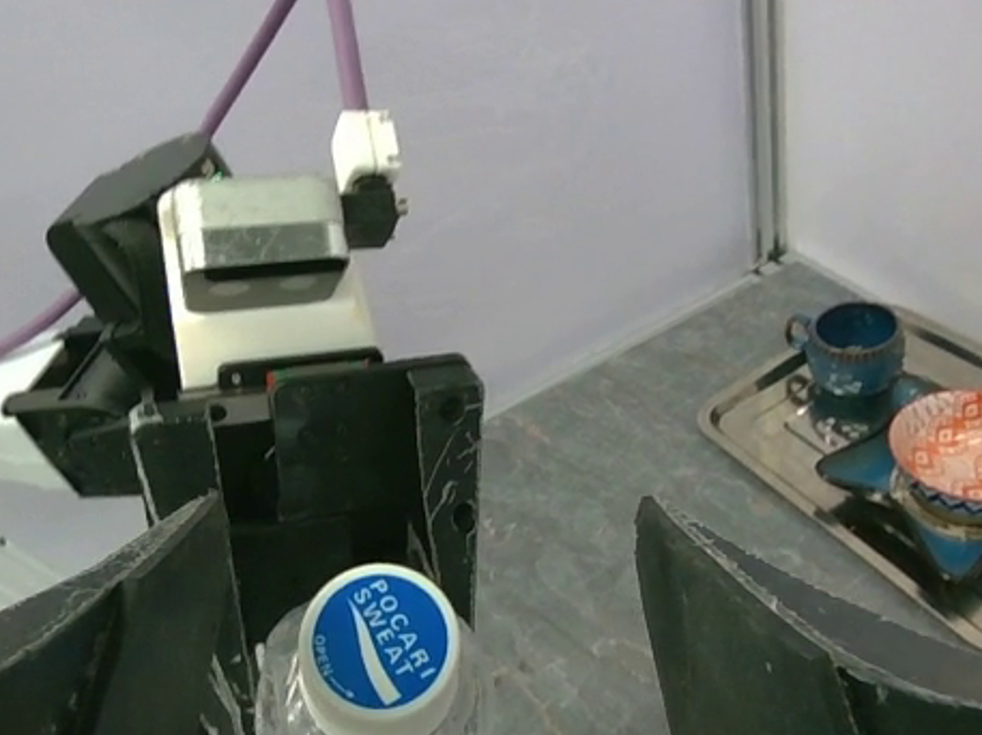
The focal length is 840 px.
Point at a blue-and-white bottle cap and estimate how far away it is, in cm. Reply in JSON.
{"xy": [383, 630], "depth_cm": 15.0}
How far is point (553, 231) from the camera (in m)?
0.91
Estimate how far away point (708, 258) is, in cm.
101.9
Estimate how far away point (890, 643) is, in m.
0.08
